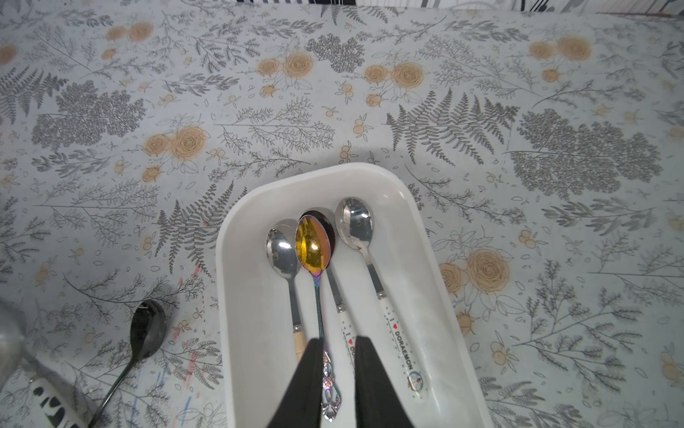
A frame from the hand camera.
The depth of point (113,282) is 25.3 cm.
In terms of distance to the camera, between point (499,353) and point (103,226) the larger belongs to point (103,226).
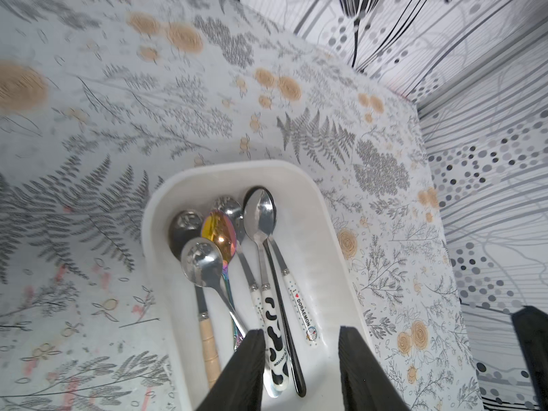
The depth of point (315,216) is 25.4 cm.
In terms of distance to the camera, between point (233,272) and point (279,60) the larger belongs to point (279,60).
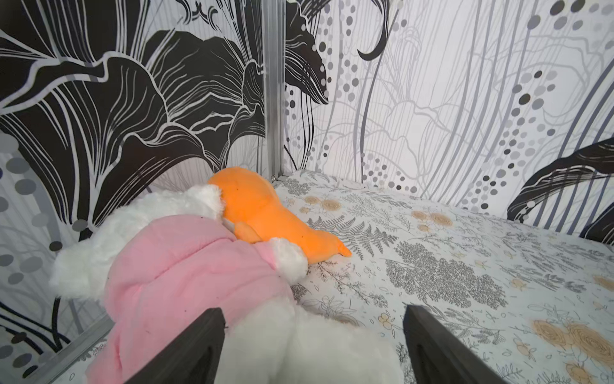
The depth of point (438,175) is 45.4 cm.
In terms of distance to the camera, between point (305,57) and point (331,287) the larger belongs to point (305,57).
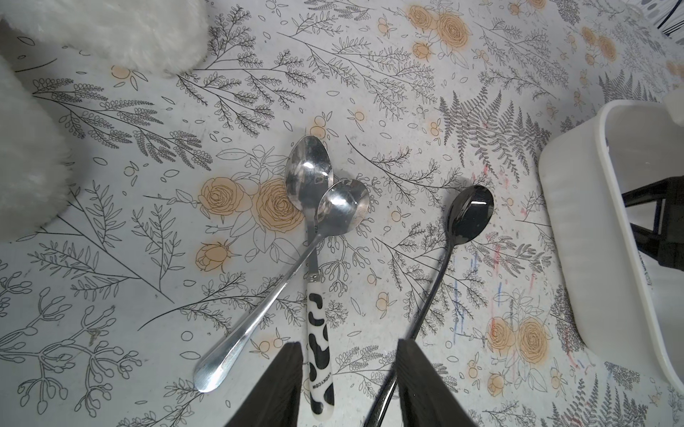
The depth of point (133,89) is 16.5 cm.
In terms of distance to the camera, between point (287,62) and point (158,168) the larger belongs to point (287,62).
